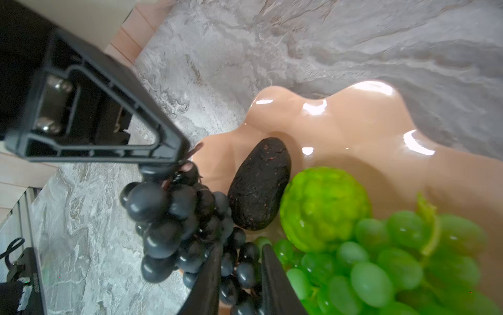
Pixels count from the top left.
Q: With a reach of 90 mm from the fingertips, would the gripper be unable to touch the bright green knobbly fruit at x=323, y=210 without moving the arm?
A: No.
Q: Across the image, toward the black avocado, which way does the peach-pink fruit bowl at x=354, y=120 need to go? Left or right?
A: Left.
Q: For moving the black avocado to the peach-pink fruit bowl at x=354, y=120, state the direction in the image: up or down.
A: Up.
